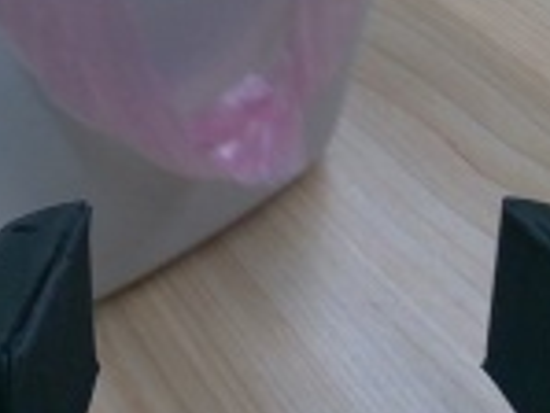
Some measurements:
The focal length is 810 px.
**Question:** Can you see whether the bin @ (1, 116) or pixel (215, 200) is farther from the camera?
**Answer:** Pixel (215, 200).

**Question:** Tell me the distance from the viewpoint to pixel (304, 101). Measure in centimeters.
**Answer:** Around 17.8 centimeters.

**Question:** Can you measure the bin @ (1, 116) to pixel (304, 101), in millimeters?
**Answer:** Looks like 68 millimeters.

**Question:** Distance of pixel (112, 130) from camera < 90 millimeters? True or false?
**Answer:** false

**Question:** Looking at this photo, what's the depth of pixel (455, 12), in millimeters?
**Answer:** That's 257 millimeters.

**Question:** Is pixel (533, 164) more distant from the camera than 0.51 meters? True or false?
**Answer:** false

